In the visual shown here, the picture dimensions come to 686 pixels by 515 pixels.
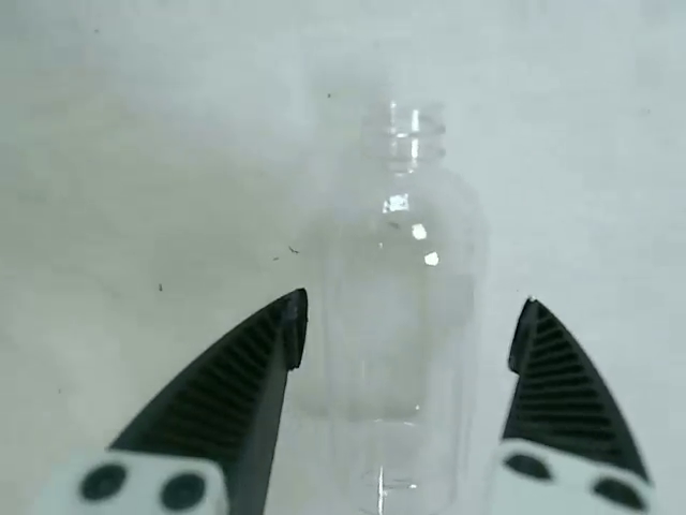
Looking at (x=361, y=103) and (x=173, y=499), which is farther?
(x=361, y=103)

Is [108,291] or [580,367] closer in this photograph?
[580,367]

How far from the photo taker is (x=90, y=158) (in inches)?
5.57

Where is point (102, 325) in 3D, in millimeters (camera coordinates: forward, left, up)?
(158, 82, -22)

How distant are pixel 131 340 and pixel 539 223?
0.14 m

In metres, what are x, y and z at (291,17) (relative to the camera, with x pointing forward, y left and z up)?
(0.132, 0.017, 0.065)

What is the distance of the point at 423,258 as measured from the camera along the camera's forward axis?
15.4 centimetres

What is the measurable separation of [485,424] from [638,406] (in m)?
0.05

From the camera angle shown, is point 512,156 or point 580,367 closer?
point 580,367

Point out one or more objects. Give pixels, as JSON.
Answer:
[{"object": "uncapped clear bottle", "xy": [399, 290]}]

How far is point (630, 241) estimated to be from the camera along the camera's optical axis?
0.15m

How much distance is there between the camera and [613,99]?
140mm

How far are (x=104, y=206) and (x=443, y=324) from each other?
0.369 feet

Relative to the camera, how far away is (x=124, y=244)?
5.89 inches

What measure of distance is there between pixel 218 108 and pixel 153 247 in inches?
1.85

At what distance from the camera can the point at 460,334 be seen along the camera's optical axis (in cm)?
16.3

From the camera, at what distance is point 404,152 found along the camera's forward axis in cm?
14.4

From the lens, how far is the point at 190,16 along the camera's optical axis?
131 mm
